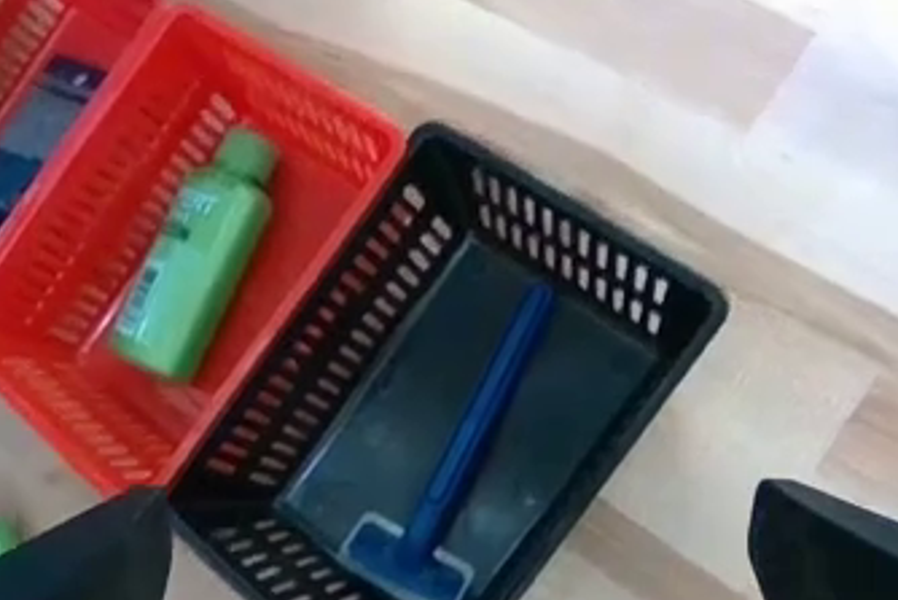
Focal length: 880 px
[request] I need the approach-axis distance from the fingertips to the black basket at (458, 415). (Unit: cm) Digits only.
[reply] 19.1
[request] How far forward is the green bottle at (202, 254), measured from the fingertips along where the gripper points? (Unit: cm) Digits only.
[reply] 22.7
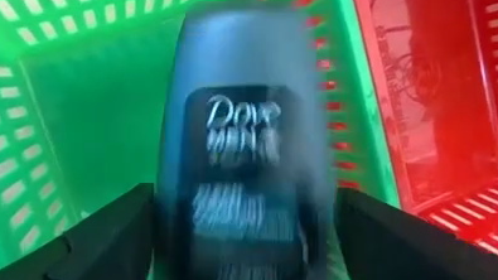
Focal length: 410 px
[request] I need the approach-axis distance from the fingertips to the green basket at (29, 64). (Unit: cm) Digits only.
[reply] 5.0
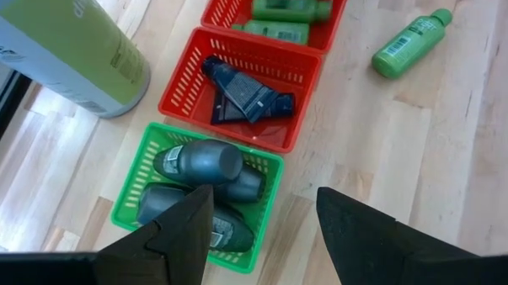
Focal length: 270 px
[request] I need the approach-axis distance from the fingertips to the green basket at (138, 176). (Unit: cm) Digits only.
[reply] 16.6
